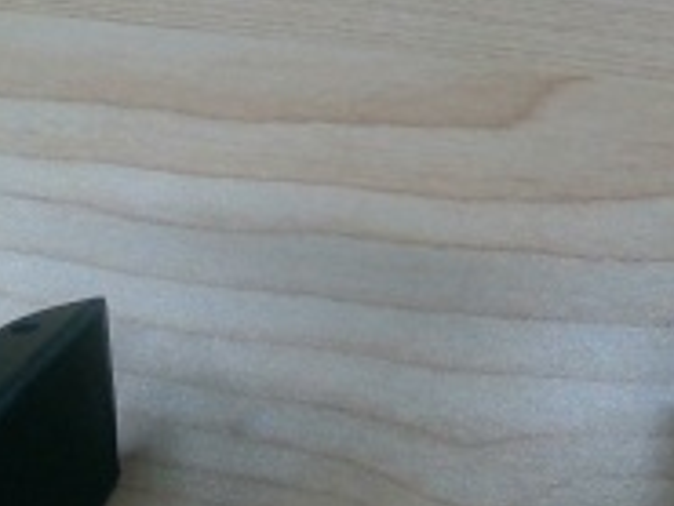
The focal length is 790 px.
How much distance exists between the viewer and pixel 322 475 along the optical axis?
9.9 cm

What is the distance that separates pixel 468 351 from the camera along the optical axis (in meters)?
0.108

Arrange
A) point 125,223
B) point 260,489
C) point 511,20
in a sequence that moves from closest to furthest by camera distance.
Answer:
point 260,489 < point 125,223 < point 511,20

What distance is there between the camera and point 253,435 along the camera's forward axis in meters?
0.102

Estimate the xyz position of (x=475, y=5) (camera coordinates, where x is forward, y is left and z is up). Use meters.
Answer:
(0.144, -0.025, 0.044)

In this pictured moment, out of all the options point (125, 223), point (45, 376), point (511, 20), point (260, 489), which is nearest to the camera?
point (45, 376)

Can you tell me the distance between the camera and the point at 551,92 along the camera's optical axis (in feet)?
0.435

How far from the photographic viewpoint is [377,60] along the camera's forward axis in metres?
0.137

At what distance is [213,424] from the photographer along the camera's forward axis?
103mm

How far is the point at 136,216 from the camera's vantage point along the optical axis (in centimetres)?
12.0

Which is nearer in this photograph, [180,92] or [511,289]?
[511,289]

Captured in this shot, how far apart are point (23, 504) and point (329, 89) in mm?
86

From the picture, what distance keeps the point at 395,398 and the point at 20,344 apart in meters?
0.049

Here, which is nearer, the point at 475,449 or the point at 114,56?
the point at 475,449

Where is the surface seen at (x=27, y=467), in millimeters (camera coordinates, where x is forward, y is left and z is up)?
(68, 27, -19)

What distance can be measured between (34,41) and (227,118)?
0.039m

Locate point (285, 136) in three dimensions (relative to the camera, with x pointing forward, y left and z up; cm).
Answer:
(12.8, 0.8, 1.8)

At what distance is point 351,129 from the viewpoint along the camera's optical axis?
0.129m

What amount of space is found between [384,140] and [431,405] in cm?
4.5

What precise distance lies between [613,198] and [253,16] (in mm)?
69

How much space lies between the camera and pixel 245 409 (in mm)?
104

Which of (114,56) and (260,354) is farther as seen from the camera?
(114,56)

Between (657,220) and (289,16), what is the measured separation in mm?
71
